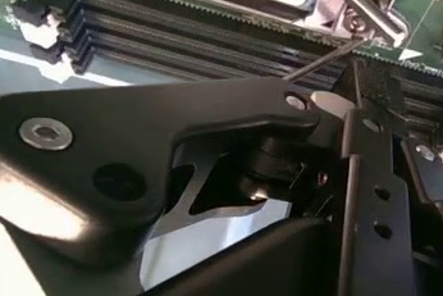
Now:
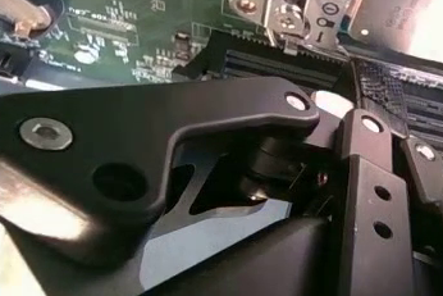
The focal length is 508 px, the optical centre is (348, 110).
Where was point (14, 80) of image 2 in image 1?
out of view
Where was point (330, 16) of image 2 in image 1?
out of view
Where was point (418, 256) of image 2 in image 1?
on the gripper
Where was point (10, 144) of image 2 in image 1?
on the gripper
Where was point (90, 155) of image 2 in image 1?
on the gripper
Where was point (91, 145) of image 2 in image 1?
on the gripper
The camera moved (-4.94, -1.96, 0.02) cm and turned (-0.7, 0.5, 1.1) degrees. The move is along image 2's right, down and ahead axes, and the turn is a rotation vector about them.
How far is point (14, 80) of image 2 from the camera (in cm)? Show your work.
Match in image 1: out of view, so can't triangulate
Depth by eye: about 17.7 cm
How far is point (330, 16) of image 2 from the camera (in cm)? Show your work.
Match in image 1: out of view, so can't triangulate
Depth by eye: about 13.1 cm
